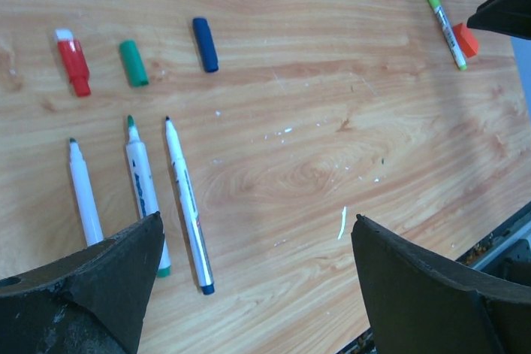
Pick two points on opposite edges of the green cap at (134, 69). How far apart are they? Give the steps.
True size ≈ 3.2 cm
Opposite edges: (125, 41), (140, 86)
Size in pixels = √((140 - 125)² + (86 - 41)²) = 47 px
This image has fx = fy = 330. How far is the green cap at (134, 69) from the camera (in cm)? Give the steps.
Depth = focal length · true size / size in pixels = 330 · 3.2 / 47 = 22.5 cm
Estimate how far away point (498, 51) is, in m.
0.571
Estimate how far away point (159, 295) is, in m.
0.224
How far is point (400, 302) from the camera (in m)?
0.099
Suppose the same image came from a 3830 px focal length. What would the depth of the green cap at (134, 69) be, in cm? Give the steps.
Depth = focal length · true size / size in pixels = 3830 · 3.2 / 47 = 260.8 cm
